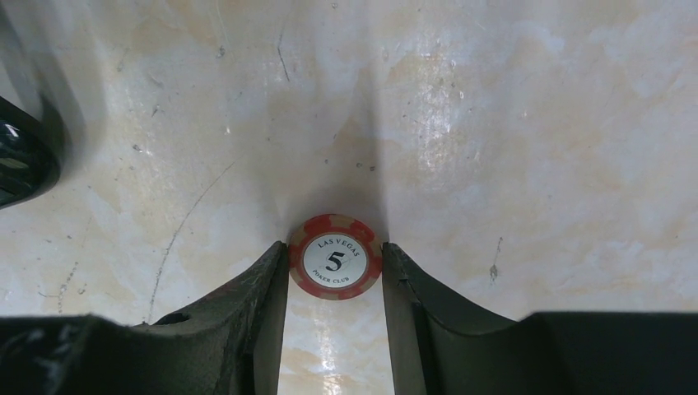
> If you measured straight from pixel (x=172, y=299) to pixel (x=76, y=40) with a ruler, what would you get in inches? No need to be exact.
Approximately 4 in
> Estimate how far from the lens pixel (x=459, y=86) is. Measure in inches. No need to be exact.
Approximately 5 in
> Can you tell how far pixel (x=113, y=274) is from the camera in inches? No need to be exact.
Approximately 6 in
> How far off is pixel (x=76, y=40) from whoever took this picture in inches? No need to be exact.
Approximately 5 in
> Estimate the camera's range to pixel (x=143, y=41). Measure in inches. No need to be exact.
Approximately 5 in
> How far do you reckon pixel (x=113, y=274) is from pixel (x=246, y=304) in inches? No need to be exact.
Approximately 4 in
